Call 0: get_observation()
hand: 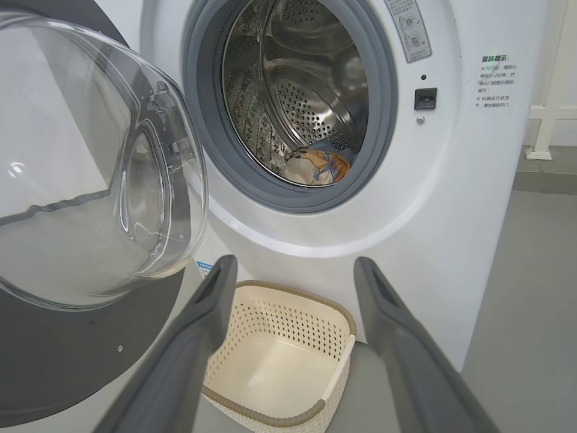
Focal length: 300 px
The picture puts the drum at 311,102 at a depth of 70.2 centimetres.
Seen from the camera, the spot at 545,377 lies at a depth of 43.7 centimetres.
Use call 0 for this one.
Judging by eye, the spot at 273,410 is 48.7 centimetres from the camera.
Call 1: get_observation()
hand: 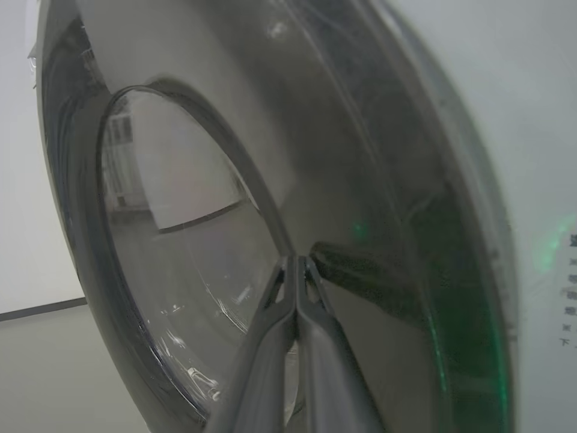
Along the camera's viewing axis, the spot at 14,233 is 109.7 centimetres out.
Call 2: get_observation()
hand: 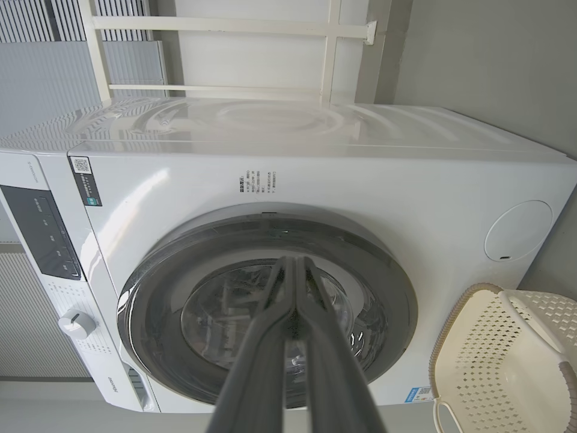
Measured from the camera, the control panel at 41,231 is 38.2 centimetres away.
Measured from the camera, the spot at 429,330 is 52.2 centimetres away.
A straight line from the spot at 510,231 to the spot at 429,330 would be 22.1 centimetres long.
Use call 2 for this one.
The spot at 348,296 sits 44.3 centimetres from the camera.
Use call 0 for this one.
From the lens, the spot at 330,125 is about 71.3 centimetres away.
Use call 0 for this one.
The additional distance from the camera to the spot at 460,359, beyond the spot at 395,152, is 8.4 centimetres.
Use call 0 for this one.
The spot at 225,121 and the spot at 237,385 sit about 47.2 centimetres from each other.
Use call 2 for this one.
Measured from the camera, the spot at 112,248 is 39.2 centimetres away.
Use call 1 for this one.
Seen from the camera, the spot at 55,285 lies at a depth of 119.5 centimetres.
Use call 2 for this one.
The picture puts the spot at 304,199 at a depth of 36.8 centimetres.
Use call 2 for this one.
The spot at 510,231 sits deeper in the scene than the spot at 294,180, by 5.5 centimetres.
